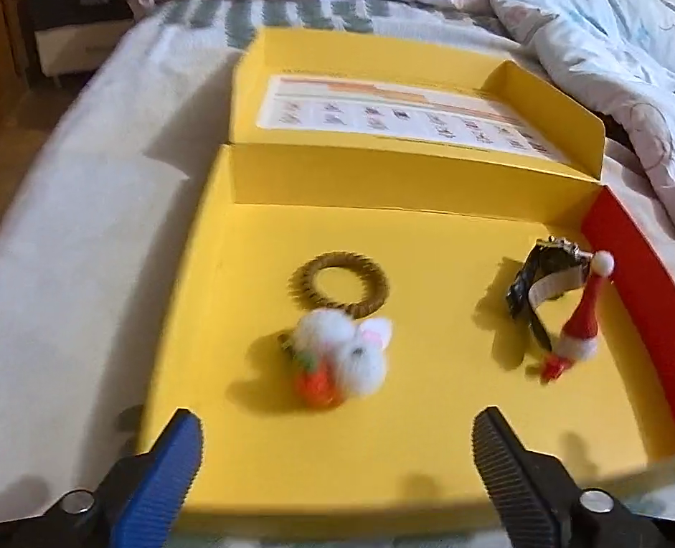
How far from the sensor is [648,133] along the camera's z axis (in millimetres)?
442

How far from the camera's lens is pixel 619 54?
29.24 inches

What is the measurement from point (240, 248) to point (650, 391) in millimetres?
316

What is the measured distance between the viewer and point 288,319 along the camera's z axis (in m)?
0.269

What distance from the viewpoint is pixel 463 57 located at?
51.4 centimetres

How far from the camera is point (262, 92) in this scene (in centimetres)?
40.7

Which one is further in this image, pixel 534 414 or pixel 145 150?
pixel 145 150

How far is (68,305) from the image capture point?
0.252 meters

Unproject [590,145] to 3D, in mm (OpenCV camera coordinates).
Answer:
(235, -122, 352)

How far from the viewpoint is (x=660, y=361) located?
0.261m

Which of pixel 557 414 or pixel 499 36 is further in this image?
pixel 499 36

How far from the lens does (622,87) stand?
0.488 m

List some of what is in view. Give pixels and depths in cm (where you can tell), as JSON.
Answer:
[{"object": "watch", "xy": [543, 277], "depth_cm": 28.9}, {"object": "white fluffy bunny charm", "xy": [346, 352], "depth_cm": 21.3}, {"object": "lid", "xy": [399, 112], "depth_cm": 39.7}, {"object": "brown coil hair tie", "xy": [338, 280]}, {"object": "little Santa hat clip", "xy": [582, 327], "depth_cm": 24.5}, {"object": "yellow box", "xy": [399, 478], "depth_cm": 20.5}]

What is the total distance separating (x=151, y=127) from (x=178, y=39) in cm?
26.3

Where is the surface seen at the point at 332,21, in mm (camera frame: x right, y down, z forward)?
(-6, -404, 625)

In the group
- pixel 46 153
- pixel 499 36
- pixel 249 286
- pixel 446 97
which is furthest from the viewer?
pixel 499 36

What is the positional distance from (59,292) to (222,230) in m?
0.124

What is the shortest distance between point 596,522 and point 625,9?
4.431 ft
